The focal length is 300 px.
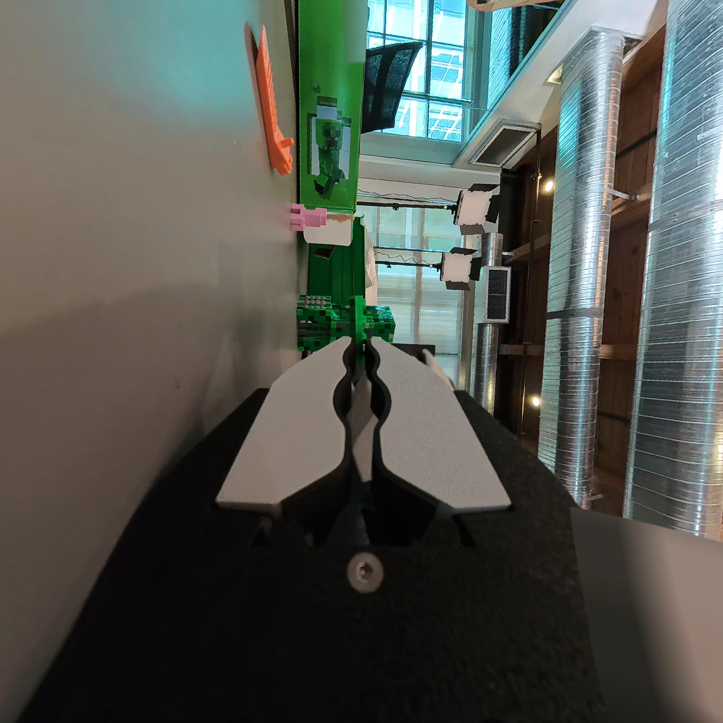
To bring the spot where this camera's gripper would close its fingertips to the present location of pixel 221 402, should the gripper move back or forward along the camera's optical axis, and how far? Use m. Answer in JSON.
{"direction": "back", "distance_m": 0.028}

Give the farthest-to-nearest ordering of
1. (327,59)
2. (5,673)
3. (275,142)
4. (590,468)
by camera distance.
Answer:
(590,468), (327,59), (275,142), (5,673)

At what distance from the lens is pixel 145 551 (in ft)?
0.18

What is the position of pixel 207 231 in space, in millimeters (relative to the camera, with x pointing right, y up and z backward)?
(-50, 42, -98)

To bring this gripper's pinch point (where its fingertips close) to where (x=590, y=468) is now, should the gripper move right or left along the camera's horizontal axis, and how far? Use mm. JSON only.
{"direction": "right", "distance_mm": 1888}

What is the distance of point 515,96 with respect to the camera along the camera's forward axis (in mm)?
2956

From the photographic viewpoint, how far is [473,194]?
6.378ft

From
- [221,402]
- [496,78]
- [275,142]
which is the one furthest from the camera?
[496,78]

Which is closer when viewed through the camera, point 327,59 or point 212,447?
point 212,447

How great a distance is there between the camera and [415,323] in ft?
15.08

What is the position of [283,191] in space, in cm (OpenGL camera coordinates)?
(-6.9, 14.9, -26.7)

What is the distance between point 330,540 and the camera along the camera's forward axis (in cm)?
20.8

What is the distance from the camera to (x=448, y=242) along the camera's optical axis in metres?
4.52

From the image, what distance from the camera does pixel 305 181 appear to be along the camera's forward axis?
38.5 centimetres

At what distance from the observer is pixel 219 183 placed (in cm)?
10.8

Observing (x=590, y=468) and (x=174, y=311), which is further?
(x=590, y=468)

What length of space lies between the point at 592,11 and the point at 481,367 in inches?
123.49

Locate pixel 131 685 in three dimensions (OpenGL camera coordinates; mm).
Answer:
(-29, -41, -39)

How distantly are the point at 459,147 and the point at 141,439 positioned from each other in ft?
16.27

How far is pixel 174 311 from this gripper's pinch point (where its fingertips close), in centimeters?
8.2

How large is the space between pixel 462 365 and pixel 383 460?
15.719 ft

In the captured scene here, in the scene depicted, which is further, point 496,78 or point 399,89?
point 496,78

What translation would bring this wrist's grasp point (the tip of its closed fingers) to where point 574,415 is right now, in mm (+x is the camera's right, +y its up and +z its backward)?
(1764, -461, -2373)

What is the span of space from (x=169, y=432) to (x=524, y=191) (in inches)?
205.81

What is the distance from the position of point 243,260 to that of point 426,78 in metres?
5.84

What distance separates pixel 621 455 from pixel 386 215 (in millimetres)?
3953

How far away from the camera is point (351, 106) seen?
14.13 inches
